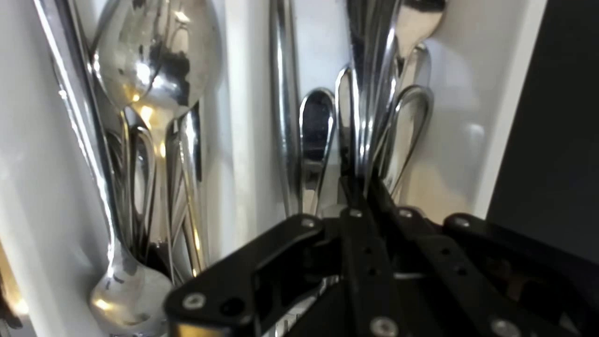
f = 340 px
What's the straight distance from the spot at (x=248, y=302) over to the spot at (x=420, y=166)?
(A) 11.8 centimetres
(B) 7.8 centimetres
(A)
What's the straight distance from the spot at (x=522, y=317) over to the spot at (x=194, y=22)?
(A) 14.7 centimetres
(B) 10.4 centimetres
(A)
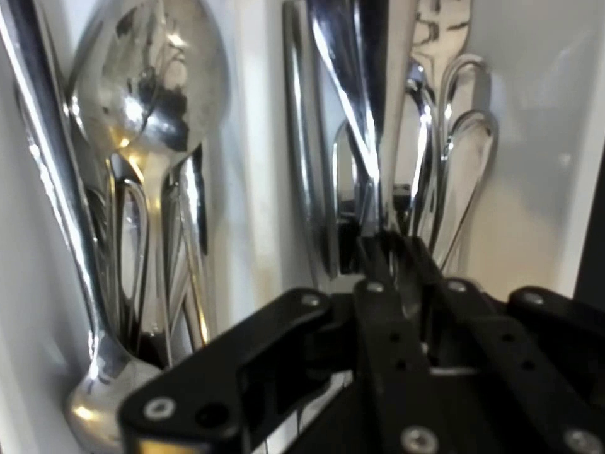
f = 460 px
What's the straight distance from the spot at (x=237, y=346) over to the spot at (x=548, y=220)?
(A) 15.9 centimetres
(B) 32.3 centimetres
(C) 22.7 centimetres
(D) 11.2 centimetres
(D)
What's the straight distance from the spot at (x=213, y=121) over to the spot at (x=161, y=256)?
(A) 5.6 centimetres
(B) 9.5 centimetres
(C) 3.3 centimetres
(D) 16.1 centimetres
(A)
